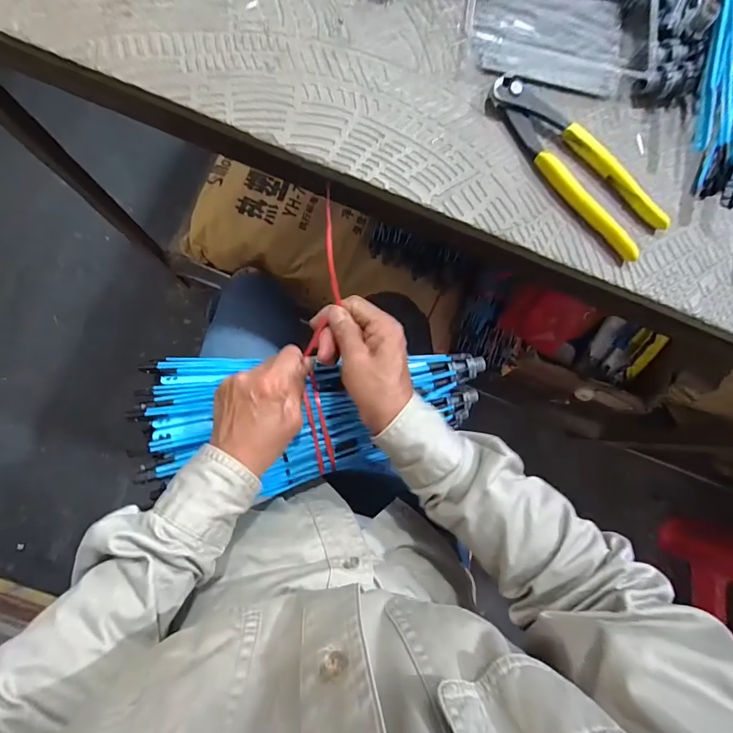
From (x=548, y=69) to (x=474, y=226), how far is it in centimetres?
14.5

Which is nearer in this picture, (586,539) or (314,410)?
(586,539)

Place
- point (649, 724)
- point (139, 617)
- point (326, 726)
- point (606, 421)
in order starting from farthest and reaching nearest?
point (606, 421), point (139, 617), point (649, 724), point (326, 726)

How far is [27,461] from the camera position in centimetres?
93.4

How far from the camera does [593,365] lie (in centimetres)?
89.5

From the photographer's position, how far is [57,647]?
0.231 meters

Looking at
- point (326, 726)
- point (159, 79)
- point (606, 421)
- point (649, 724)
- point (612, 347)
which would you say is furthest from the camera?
point (606, 421)

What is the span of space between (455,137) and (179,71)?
0.205 metres

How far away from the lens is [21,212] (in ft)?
3.292

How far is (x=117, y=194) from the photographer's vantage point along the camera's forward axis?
1115 mm

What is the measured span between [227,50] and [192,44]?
2.5cm

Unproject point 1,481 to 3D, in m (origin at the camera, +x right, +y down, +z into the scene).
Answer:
(-0.814, 0.257, 0.911)

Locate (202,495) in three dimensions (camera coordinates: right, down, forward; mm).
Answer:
(-117, 91, 291)

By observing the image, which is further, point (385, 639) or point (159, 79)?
point (159, 79)

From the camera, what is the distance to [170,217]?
1.010 metres

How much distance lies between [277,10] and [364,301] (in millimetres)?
224

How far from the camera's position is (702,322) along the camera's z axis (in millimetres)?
314

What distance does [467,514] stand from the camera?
0.295 metres

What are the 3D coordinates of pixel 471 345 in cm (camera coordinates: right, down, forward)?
(21.6, -4.3, 84.3)

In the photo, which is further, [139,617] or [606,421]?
[606,421]

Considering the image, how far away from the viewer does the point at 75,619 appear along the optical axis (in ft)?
0.791

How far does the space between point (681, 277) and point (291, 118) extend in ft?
1.043

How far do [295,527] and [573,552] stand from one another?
21.3cm
